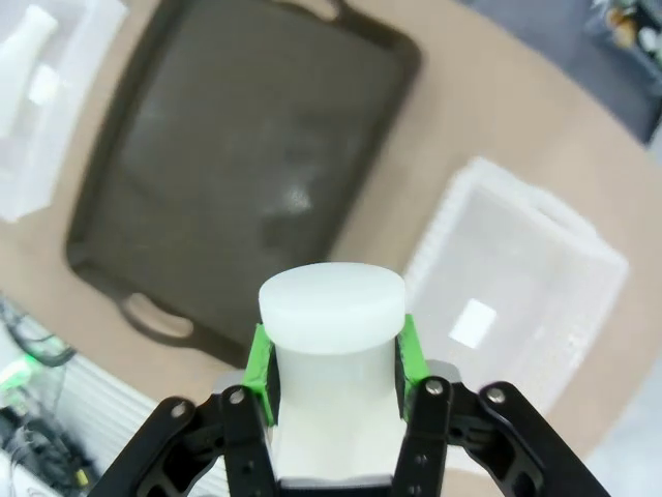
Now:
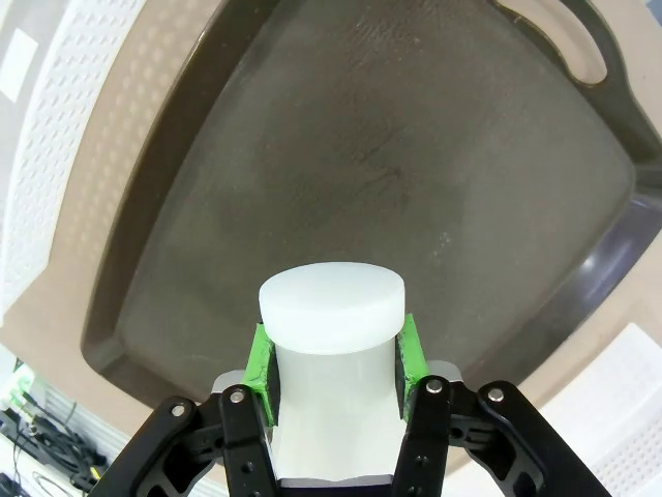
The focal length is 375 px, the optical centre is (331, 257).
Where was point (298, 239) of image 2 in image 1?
[194, 143]
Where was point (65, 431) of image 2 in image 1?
[56, 430]
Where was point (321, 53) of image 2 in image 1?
[197, 45]
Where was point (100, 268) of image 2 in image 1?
[84, 176]
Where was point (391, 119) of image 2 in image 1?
[234, 67]
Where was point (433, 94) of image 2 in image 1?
[254, 49]
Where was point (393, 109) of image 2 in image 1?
[234, 62]
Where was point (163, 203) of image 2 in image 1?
[123, 136]
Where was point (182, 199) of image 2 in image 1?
[133, 133]
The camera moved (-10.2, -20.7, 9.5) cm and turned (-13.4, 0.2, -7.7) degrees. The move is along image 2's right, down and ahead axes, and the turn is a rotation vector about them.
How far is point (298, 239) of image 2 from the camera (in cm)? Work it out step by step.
Same point in image 1: (194, 143)
Lens distortion: too large to triangulate
Depth: about 22.8 cm
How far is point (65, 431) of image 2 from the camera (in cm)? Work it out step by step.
Same point in image 1: (56, 430)
Lens distortion: too large to triangulate
Depth: about 56.9 cm
